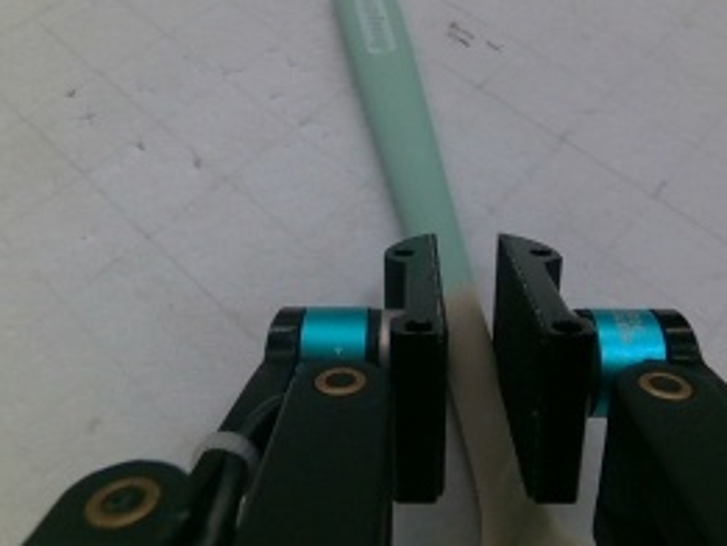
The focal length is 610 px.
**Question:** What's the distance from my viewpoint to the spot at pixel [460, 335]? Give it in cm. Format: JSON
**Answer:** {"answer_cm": 9.7}

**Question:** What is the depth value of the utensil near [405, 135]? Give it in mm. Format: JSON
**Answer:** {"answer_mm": 131}

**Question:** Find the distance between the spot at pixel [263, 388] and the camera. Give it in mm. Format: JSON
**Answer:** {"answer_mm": 77}

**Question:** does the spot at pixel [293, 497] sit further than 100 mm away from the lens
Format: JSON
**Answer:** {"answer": false}

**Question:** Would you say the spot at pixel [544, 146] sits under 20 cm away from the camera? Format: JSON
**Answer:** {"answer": true}

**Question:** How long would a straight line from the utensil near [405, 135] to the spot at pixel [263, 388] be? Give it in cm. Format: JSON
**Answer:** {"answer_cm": 7.3}

